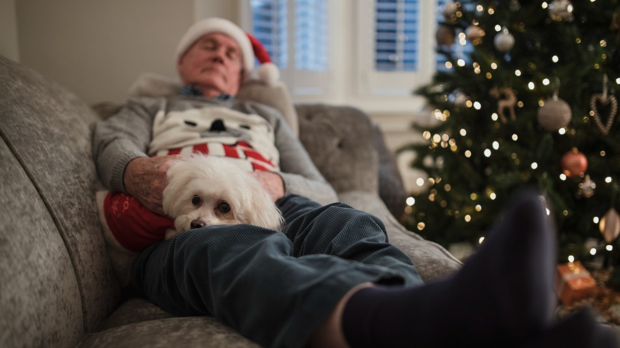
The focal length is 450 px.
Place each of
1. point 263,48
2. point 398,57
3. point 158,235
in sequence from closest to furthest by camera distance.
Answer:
point 158,235
point 263,48
point 398,57

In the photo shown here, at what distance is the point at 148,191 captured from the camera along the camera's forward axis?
1191 mm

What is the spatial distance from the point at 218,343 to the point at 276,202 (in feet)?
2.06

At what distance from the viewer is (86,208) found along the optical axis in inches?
46.0

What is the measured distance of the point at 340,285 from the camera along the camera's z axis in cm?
73

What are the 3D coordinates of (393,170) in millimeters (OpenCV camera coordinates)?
(447, -17, 2424)

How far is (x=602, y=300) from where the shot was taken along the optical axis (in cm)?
210

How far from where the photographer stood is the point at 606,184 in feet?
6.50

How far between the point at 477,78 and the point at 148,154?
1.57 meters

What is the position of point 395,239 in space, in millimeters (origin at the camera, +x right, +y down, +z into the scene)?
(252, 193, 1335)

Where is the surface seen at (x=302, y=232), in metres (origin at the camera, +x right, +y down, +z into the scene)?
(-0.02, 0.14, 1.08)

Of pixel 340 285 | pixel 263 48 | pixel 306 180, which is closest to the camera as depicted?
pixel 340 285

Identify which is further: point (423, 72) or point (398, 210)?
point (423, 72)

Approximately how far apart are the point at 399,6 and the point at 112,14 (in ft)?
6.98

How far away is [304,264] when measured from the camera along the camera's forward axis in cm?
82

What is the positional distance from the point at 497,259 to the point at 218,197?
0.69m

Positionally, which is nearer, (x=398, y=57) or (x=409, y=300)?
(x=409, y=300)

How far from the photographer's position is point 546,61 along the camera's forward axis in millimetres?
2178

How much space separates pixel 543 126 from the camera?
193 centimetres

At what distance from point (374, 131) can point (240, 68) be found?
76 cm

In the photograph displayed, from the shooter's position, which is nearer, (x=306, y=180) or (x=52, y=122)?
(x=52, y=122)

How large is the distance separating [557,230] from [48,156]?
2.09m

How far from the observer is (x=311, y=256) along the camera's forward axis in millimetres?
845
